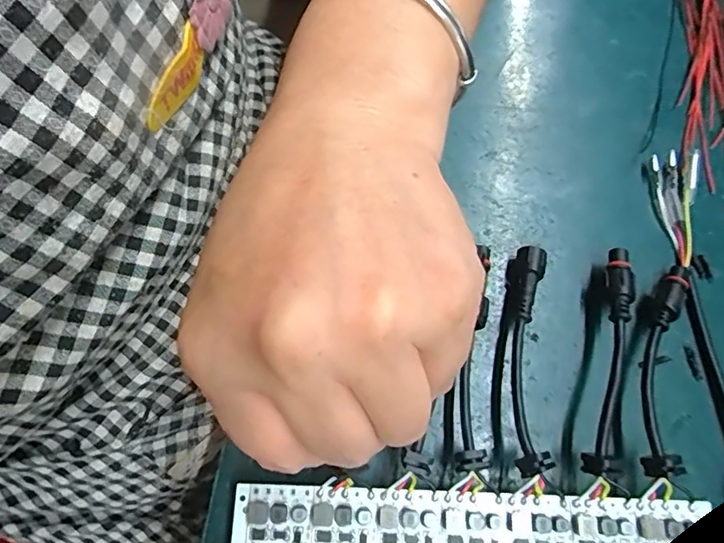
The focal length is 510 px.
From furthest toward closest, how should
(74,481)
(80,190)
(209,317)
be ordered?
(74,481) → (80,190) → (209,317)

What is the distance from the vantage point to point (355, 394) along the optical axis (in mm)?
122

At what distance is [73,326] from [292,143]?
0.104 m

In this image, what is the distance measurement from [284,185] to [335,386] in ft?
0.177

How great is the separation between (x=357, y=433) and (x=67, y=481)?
0.189 m

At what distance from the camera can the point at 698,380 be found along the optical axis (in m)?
0.221

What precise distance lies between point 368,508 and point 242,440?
74 millimetres

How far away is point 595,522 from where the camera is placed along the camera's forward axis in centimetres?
18.4

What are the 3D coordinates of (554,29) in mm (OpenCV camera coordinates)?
(103, -130, 276)

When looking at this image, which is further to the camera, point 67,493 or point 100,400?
point 67,493

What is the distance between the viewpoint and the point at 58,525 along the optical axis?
267mm

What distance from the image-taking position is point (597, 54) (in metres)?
0.272

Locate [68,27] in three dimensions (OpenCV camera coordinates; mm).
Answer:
(-72, -60, 122)

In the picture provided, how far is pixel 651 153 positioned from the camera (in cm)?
24.9

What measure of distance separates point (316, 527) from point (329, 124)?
0.460 feet

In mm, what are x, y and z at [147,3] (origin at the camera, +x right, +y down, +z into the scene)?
(-61, -76, 142)

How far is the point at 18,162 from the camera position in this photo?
0.123 meters

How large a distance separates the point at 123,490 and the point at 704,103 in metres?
0.352

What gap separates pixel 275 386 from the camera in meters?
0.119

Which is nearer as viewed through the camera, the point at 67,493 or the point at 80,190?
the point at 80,190

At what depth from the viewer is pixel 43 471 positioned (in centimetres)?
23.7

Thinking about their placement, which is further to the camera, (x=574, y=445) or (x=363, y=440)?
(x=574, y=445)

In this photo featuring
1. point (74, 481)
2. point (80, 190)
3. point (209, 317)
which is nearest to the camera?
point (209, 317)
